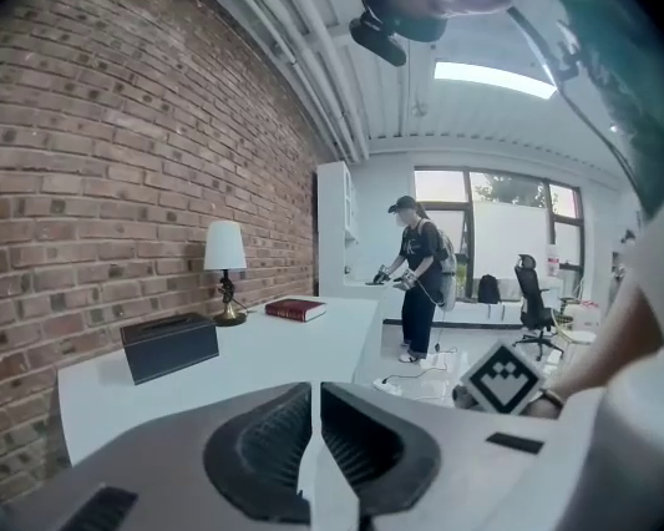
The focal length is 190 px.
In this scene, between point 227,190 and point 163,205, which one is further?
point 227,190

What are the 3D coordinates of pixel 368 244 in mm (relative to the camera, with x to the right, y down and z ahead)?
(549, -316, 2860)

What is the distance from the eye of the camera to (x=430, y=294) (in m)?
1.65

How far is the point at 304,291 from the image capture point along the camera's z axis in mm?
1591

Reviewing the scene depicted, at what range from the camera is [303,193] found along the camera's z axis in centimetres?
157.1

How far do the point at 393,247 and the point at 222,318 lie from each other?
8.532ft

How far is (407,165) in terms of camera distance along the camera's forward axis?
2718 mm

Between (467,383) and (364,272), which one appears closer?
(467,383)

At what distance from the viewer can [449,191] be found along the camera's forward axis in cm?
279.1

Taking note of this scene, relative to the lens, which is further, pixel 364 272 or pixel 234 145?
pixel 364 272

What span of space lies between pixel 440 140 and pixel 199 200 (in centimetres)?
329.2

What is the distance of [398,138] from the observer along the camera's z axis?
2.62 meters

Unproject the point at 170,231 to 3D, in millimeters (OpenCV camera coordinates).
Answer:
(-544, -132, 509)

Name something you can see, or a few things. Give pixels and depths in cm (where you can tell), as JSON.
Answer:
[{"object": "brick wall", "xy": [100, 178]}, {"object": "lamp", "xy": [224, 256], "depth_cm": 57.7}]

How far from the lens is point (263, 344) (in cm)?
47.3

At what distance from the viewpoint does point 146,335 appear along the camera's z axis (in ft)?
0.83

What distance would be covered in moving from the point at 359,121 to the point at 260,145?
1430 mm

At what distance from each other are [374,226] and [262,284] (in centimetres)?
221.0
